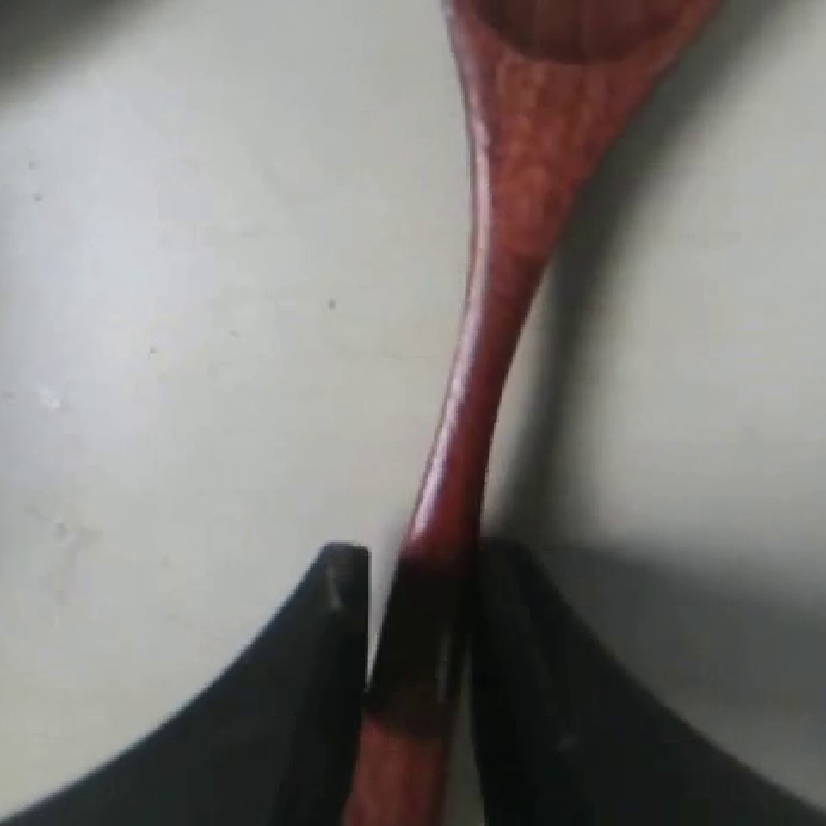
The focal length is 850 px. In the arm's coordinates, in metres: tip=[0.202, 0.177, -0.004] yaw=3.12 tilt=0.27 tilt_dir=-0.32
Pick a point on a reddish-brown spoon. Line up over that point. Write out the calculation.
Reddish-brown spoon: at (558, 73)
Going straight down, the gripper lands at: (427, 603)
Offset right in the picture ≈ 0.013 m
Offset up in the picture ≈ 0.071 m
Picture right, in the arm's axes = (cos(yaw), sin(yaw)) = (cos(3.12), sin(3.12)) = (-1.000, 0.022)
Picture up, in the arm's axes = (-sin(yaw), cos(yaw)) = (-0.022, -1.000)
Move = offset right × picture right + offset up × picture up = 0.013 × (-1.000, 0.022) + 0.071 × (-0.022, -1.000) = (-0.015, -0.071) m
Target = tip + move = (0.202, 0.177) + (-0.015, -0.071) = (0.187, 0.106) m
Length of the move = √((-0.015)² + (-0.071)²) = 0.073 m
Lined up to begin with (within 0.02 m)? 0.073 ≥ 0.02, so no
